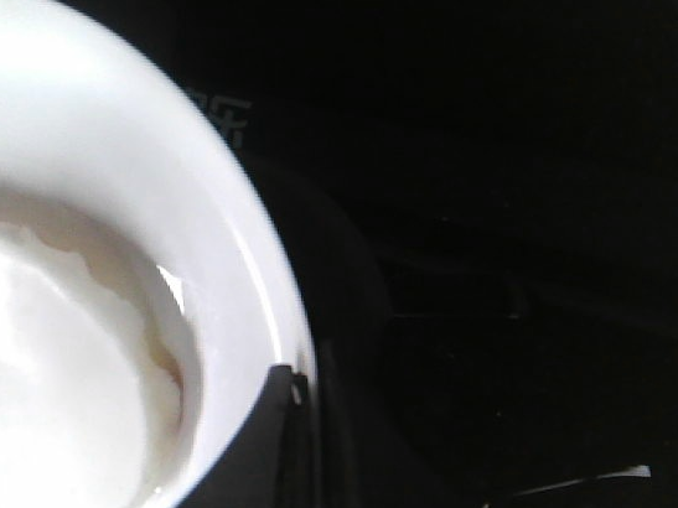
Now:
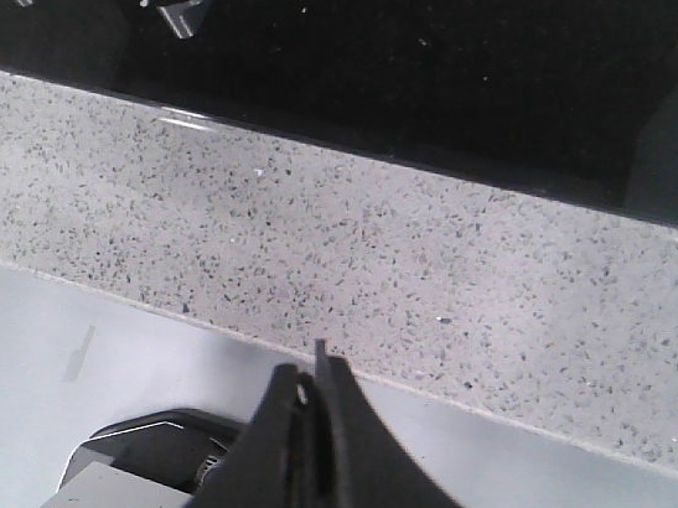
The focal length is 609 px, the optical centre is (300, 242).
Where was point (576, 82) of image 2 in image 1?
out of view
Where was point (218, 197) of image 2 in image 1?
out of view
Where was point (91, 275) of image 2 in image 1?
out of view
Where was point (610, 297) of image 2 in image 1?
out of view
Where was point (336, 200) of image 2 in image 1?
out of view
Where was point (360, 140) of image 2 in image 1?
out of view
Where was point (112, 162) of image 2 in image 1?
out of view
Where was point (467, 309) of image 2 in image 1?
out of view
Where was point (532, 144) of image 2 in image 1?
out of view
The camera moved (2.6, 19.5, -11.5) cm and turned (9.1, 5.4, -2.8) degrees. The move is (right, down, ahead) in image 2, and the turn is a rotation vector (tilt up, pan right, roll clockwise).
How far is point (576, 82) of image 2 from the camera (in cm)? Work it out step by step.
In image 1: out of view, so can't triangulate
Estimated depth ~ 24.2 cm
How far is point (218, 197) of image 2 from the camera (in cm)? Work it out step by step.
In image 1: out of view, so can't triangulate
Estimated depth ~ 25.8 cm
